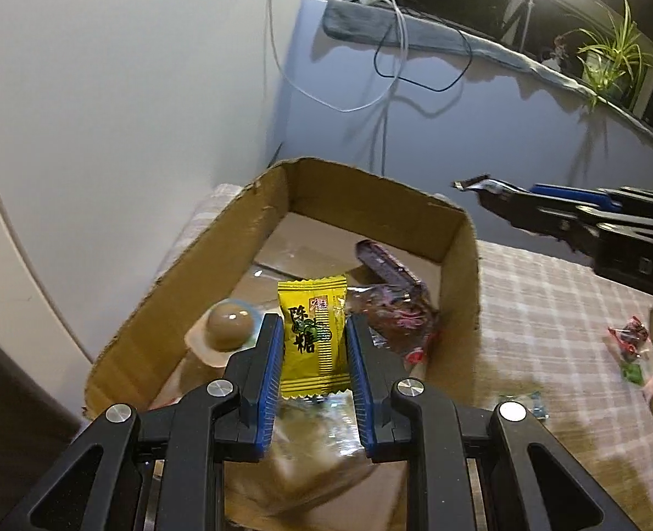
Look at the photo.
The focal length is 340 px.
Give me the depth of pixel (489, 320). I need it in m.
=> Depth: 0.267 metres.
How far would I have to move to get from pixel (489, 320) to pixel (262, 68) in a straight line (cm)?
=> approx 41.6 centimetres
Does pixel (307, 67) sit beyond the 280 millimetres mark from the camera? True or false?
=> true
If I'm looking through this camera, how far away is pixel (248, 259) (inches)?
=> 10.2 inches or so.
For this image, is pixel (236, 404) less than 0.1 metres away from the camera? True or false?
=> true
